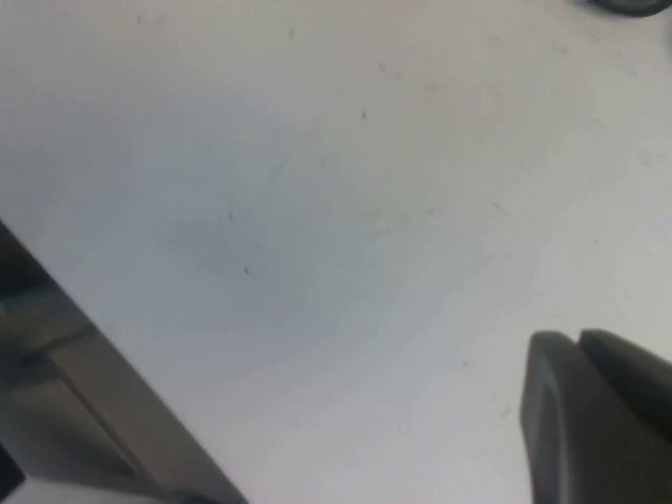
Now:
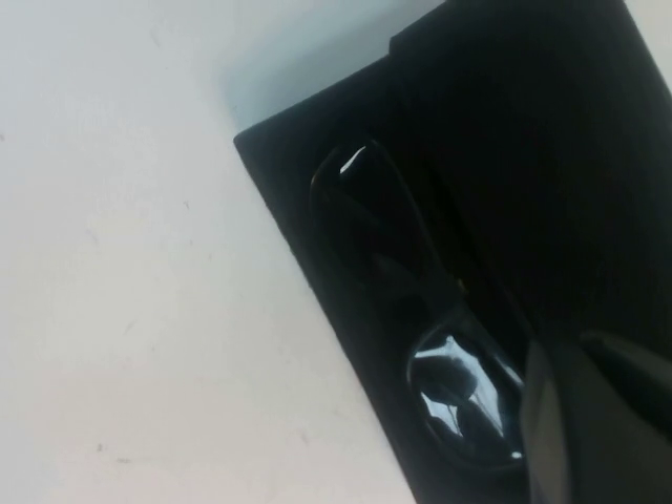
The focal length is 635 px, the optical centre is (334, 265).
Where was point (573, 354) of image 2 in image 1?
on the gripper
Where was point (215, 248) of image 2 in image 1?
out of view
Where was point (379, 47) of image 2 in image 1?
out of view
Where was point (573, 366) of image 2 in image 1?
on the gripper
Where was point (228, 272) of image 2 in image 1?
out of view
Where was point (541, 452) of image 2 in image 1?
on the gripper
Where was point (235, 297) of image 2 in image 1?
out of view
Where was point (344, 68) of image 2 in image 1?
out of view
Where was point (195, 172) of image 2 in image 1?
out of view
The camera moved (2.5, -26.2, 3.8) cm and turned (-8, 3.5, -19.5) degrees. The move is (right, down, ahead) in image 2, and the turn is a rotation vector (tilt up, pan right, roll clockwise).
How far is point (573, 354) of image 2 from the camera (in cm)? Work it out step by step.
Same point in image 1: it moves with the camera, so can't triangulate
Estimated depth ≈ 10.5 cm
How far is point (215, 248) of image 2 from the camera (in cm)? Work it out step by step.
Same point in image 1: out of view, so can't triangulate
Estimated depth ≈ 27.9 cm
